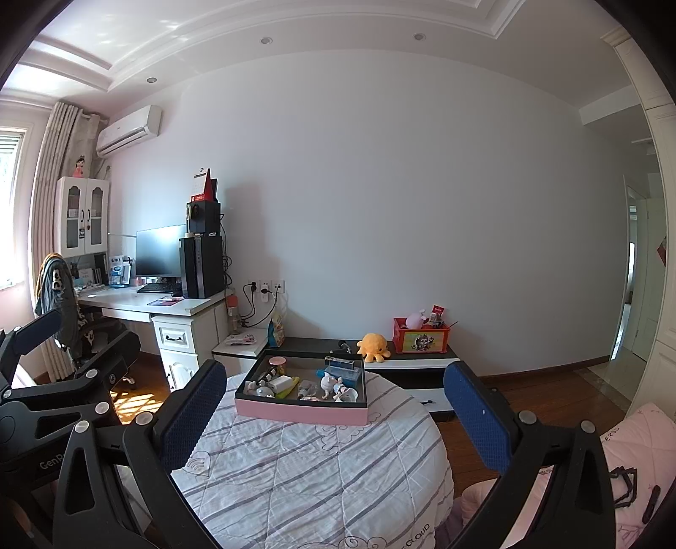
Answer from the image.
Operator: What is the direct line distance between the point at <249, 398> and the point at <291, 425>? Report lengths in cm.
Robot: My estimate is 10.6 cm.
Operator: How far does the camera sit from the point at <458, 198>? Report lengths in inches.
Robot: Roughly 61.4 in.
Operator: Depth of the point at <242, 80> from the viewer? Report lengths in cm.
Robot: Its depth is about 148.2 cm.
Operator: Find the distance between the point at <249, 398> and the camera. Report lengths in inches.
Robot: I'd say 19.7 in.
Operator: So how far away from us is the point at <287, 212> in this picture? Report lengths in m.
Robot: The point at <287, 212> sits about 1.653 m away.
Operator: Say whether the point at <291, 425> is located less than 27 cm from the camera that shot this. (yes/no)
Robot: no
